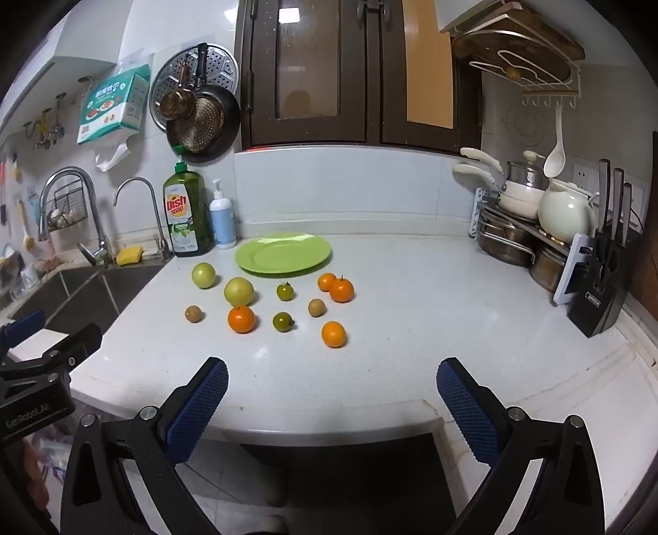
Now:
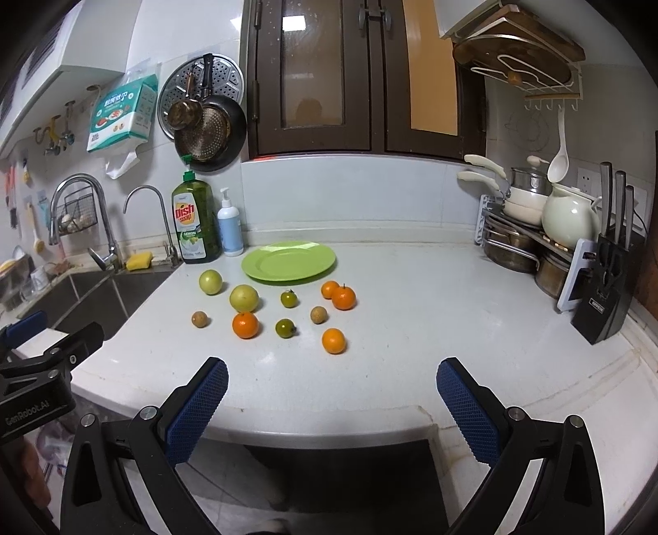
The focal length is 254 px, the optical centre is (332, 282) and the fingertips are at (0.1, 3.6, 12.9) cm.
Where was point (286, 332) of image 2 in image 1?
[284, 326]
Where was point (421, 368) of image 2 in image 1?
[423, 362]
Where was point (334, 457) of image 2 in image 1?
[335, 453]
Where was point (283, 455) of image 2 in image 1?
[282, 452]
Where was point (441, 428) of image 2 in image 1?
[446, 422]
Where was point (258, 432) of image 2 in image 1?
[255, 431]
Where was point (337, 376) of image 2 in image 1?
[338, 371]
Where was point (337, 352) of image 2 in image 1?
[337, 346]
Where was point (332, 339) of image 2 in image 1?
[332, 333]
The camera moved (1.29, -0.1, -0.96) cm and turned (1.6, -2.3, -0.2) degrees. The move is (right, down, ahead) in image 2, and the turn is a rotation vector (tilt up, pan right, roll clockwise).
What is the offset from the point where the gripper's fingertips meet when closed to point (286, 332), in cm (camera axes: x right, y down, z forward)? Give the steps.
Match in image 1: (284, 326)
Lens distortion: small
With the camera's turn undone = (284, 326) rotated by (-1.6, 2.3, 0.2) degrees = (294, 333)
Parallax in x = 294 - 286 = 8 px, too small to triangulate
Estimated depth: about 36.3 cm
Right of the camera: about -6.7 cm
Down from the camera: about 7.3 cm
Offset = (right, down, depth) - fingertips = (-6.7, 7.3, 36.3) - (0.1, 3.6, 12.9) = (-6.8, 3.7, 23.4) cm
Between the fingers? no
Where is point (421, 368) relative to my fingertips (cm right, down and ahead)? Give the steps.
Match in image 1: (423, 362)
Lens distortion: small
With the camera's turn undone = (423, 362) rotated by (-1.6, 2.3, 0.2) degrees = (435, 372)
Parallax in x = 435 - 421 = 14 px
Pixels from centre = 435 - 332 = 103 px
Depth = (focal length * move right - pixels from centre * move ahead) / parallax = (254 * 1.29 - 103 * (-0.96)) / 14 = (327.66 - (-98.88)) / 14 = 426.54 / 14 = 30.5 cm
Right of the camera: about 11.6 cm
Down from the camera: about 11.2 cm
Offset = (right, down, depth) - fingertips = (11.6, 11.2, 30.5) - (0.1, 3.6, 12.9) = (11.5, 7.6, 17.6) cm
Between the fingers? no
